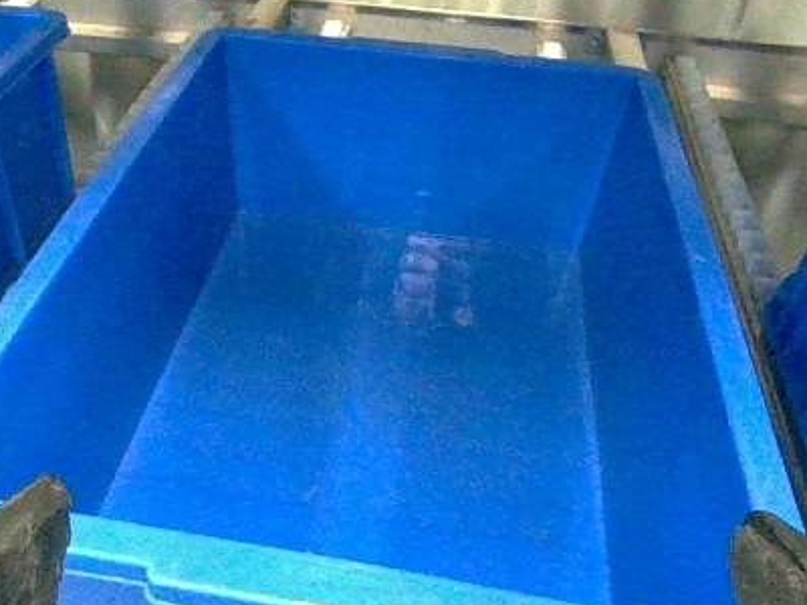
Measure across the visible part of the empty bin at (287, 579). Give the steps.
Physical size ≈ 35.0 cm
Edge pixels: (3, 302), (783, 468)
Size in pixels = √((783 - 3)² + (468 - 302)²) = 797 px
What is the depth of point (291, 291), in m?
0.67
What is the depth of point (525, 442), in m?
0.55
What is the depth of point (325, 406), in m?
0.57
